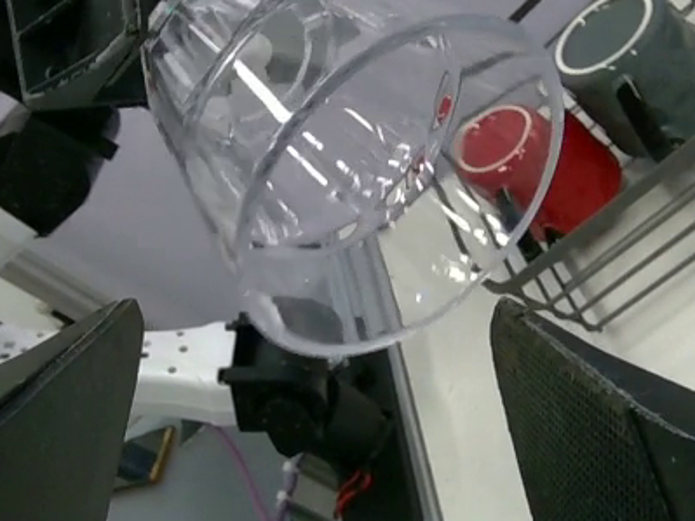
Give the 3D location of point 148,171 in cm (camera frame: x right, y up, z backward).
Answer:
(-21.4, 9.6, -72.6)

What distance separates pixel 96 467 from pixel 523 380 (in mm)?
82

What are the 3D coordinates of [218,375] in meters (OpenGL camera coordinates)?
(-0.091, -0.080, -0.483)

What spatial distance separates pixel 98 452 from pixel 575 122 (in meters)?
0.430

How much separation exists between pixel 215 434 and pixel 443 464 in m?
0.344

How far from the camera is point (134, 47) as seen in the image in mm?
193

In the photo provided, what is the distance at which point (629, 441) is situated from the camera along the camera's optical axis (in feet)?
0.313

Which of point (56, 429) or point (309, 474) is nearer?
point (56, 429)

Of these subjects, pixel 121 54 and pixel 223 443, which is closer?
pixel 121 54

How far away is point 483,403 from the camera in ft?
1.698

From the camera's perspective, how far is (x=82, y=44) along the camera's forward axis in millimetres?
223

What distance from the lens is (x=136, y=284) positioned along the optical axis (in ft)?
2.675

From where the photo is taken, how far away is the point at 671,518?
0.285 feet

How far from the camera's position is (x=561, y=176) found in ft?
1.556

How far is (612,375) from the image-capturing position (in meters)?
0.105

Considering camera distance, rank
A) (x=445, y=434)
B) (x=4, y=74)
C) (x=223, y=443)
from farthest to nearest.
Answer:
1. (x=223, y=443)
2. (x=445, y=434)
3. (x=4, y=74)

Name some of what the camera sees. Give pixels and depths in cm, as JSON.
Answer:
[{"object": "dark mug", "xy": [627, 49], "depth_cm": 42.7}]

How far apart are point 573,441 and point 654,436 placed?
0.027 meters
